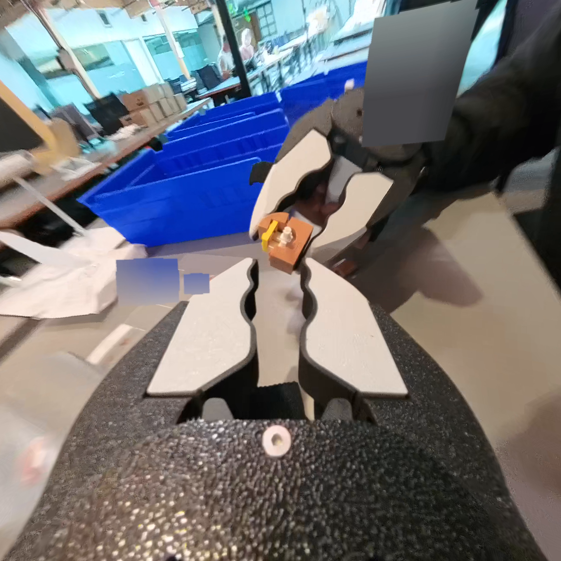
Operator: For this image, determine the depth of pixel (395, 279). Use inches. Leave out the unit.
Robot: 9.0
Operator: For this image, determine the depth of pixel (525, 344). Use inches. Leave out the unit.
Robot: 6.4
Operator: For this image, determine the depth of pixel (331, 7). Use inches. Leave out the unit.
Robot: 174.0
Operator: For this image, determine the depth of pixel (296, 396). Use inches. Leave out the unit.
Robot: 7.0
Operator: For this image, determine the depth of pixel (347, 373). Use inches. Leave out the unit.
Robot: 2.6
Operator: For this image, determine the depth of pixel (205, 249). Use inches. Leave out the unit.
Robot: 13.8
